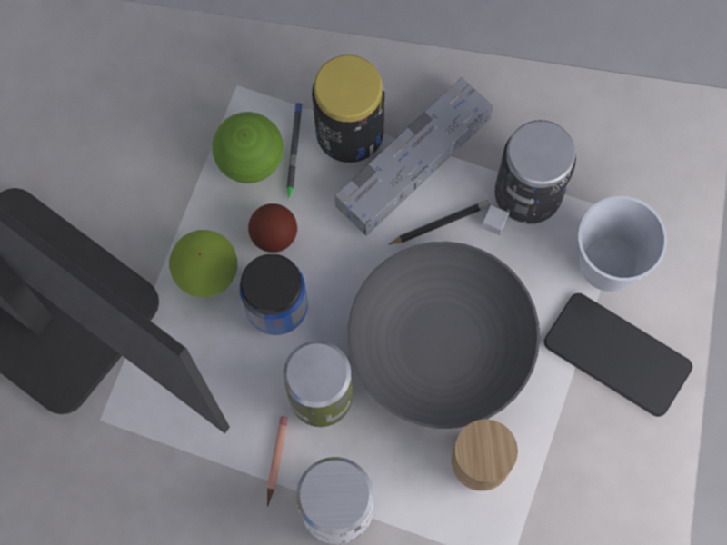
**Camera distance of the bowl at pixel (443,334), in meters?**
1.6 m

**What's the 3D distance the cube at pixel (494,220) to the can at pixel (335,500), in meters?**
0.4 m

**How far is the pen at pixel (276,457) located from the bowl at pixel (443,334), in meters?**
0.2 m

**If you measured straight from the spot at (234,386) to the spot at (32,226) with a ruler, what would you get, in meters?**
0.3 m

**At what distance from the camera does the pen at pixel (276,457) appear, in meters?**
1.5 m

**i need the depth for the cube at pixel (494,220)
(in meters)**
1.6 m

**For this image, determine the depth of the can at pixel (335,500). (in meters)**
1.4 m

